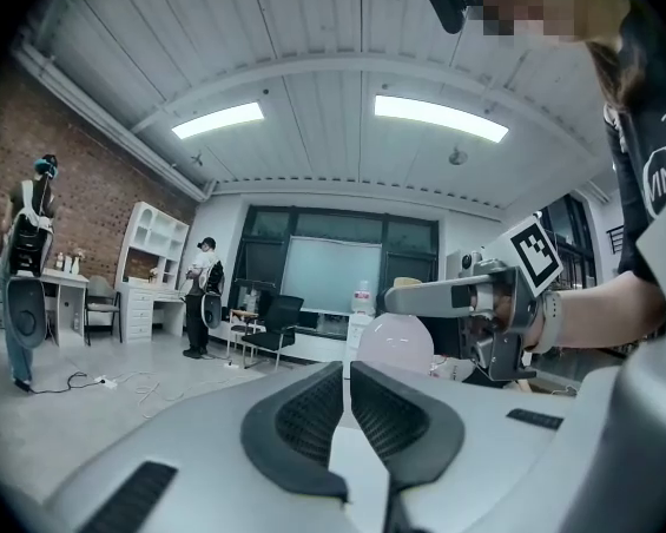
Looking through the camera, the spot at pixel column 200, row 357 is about 1.84 meters away.
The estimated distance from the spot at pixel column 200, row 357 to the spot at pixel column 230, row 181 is 3.01 meters.
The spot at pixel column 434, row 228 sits 2.85 meters from the camera.
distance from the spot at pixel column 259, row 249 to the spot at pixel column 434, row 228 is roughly 3.15 meters
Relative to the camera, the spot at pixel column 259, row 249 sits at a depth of 3.15 meters.
